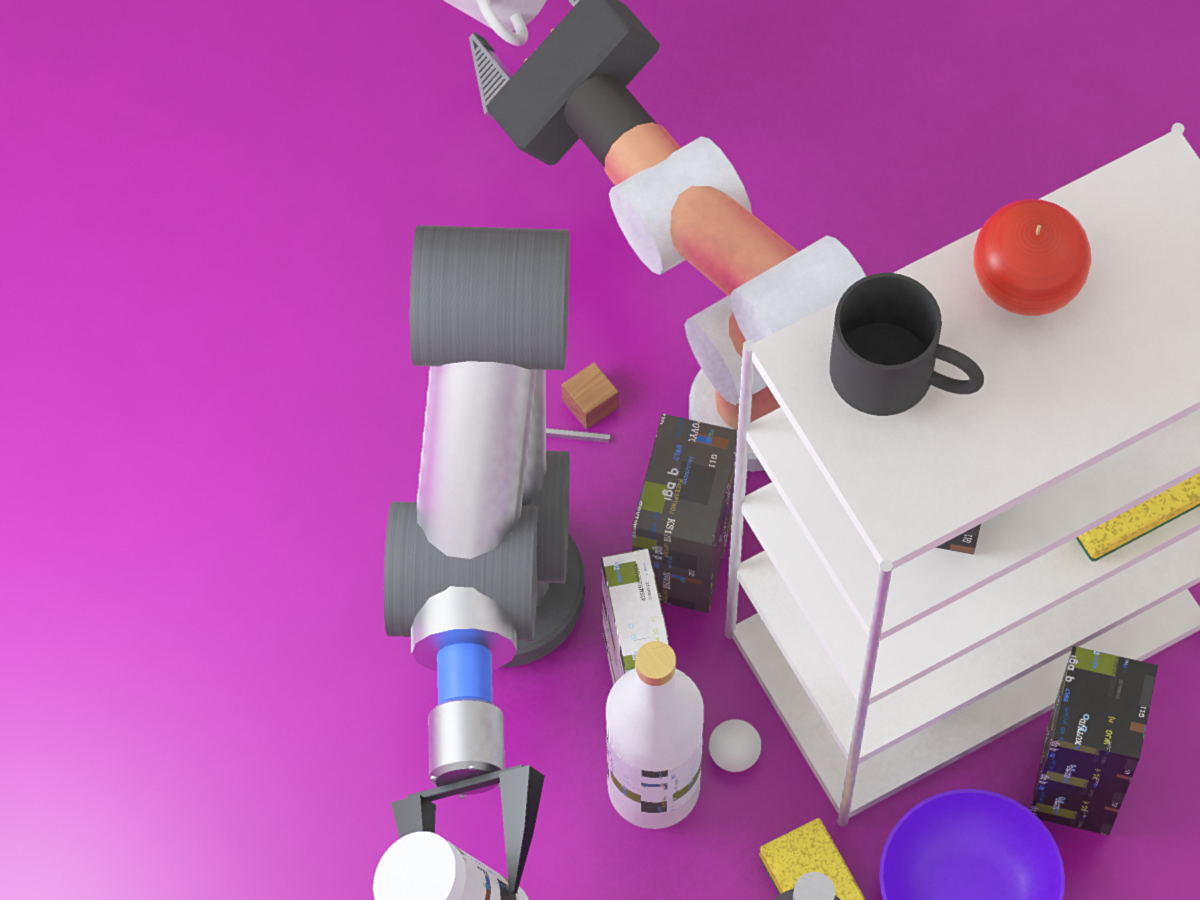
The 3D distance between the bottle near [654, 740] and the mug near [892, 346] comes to 0.44 meters.
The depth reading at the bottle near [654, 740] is 2.84 meters.
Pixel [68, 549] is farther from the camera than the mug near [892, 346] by 0.57 meters.
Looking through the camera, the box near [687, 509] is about 2.97 meters away.
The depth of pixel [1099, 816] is 2.98 meters.
